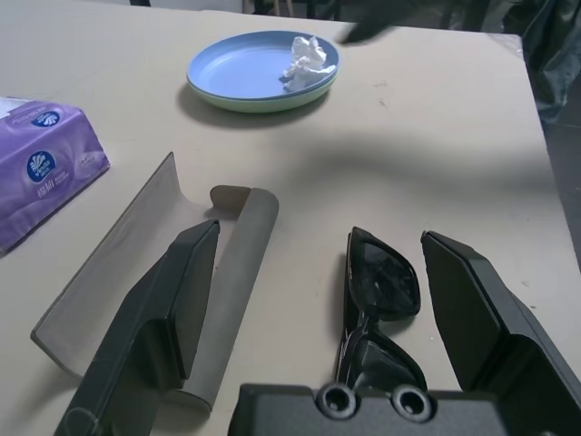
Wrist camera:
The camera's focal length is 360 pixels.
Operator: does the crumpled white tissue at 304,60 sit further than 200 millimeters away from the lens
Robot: Yes.
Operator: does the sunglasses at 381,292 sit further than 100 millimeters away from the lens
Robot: Yes.
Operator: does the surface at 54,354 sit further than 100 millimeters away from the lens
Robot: Yes.
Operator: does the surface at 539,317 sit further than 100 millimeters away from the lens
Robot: Yes.
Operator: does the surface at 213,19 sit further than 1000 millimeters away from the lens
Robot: No.
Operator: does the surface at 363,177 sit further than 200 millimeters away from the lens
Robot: Yes.
